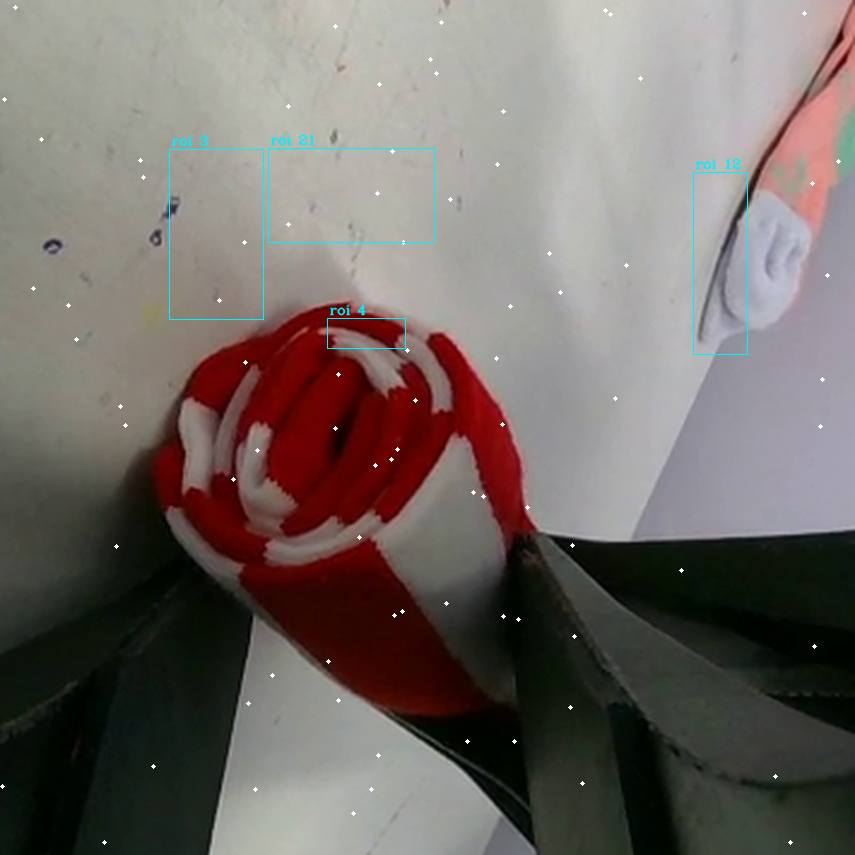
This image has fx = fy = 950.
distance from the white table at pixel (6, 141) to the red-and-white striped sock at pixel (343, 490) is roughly 0.052 meters
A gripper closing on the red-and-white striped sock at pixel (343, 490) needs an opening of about 0.052 meters.
